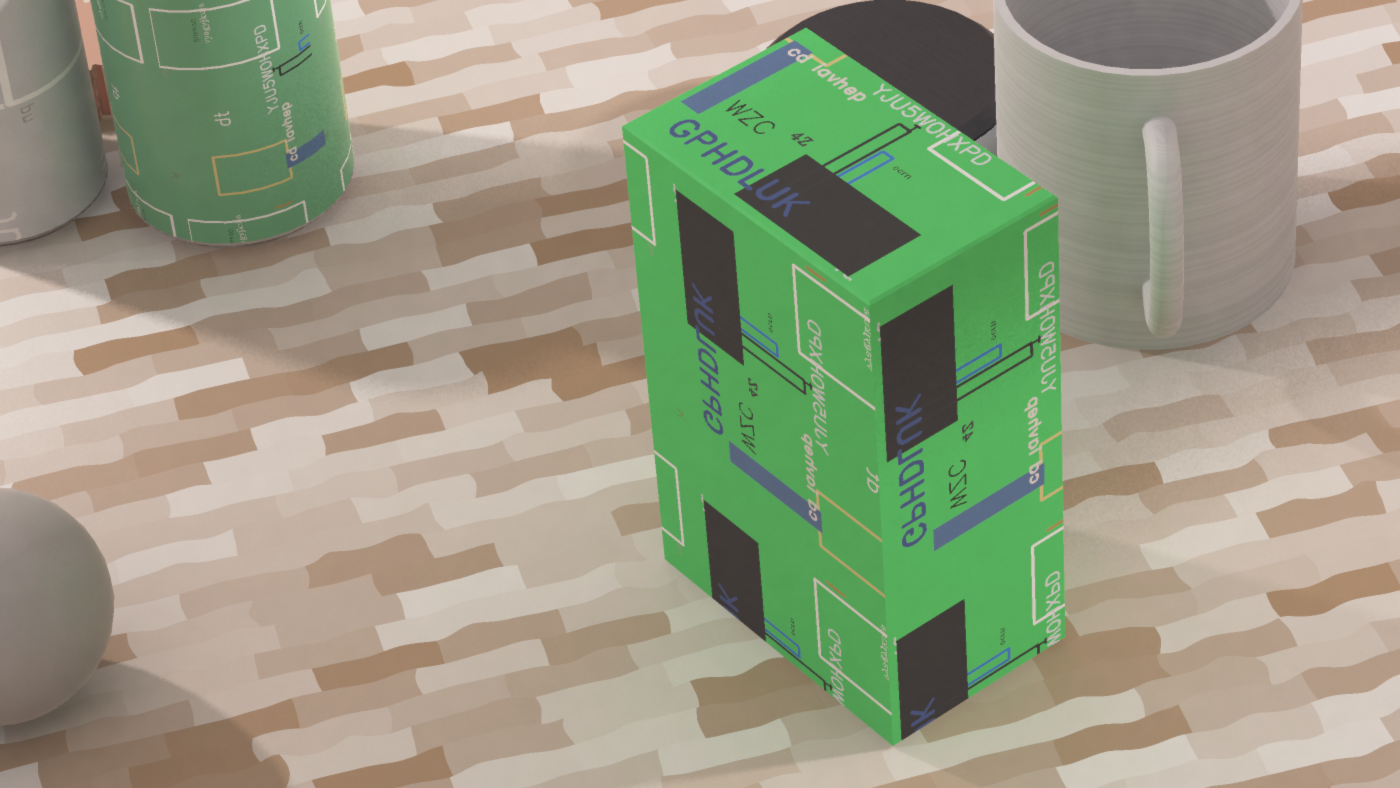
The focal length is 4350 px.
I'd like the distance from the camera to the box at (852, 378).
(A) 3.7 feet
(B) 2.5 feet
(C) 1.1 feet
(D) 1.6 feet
A
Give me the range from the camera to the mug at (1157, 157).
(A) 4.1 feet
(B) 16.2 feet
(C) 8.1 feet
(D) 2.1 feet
A
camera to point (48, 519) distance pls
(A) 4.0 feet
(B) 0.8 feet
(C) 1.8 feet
A
